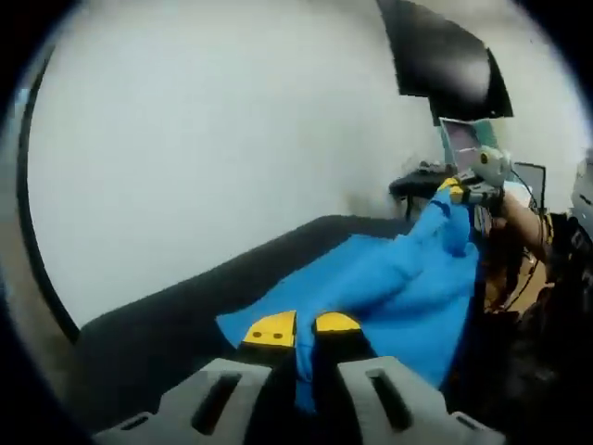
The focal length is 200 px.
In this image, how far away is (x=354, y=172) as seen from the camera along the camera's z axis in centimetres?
104.4

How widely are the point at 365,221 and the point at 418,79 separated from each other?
1.765ft

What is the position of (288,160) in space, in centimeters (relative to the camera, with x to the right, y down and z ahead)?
(-4.8, -25.2, 77.6)

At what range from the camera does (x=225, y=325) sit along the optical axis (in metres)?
0.317

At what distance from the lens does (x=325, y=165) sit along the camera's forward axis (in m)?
0.907

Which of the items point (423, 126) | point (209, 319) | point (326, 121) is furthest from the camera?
point (423, 126)

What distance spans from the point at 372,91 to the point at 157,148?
1.387m

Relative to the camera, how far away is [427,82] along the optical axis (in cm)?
37.2

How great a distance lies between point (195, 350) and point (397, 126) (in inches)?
71.88

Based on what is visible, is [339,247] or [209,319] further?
[339,247]

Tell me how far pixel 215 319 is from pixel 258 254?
0.312m

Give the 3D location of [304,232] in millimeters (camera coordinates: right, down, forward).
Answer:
(15, 37, 755)

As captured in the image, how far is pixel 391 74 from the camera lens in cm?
134.3

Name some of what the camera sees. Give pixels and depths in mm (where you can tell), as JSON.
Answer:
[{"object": "dark wall-mounted panel", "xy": [445, 60]}, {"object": "dark table", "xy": [176, 315], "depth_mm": 369}, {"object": "lit screen", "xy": [460, 141]}, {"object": "forearm", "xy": [519, 218]}, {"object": "blue cloth", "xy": [389, 287]}]

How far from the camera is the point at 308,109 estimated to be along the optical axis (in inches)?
31.90

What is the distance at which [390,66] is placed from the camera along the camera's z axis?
4.419 feet

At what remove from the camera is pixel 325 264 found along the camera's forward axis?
476 mm

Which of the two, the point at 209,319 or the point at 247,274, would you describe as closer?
the point at 209,319
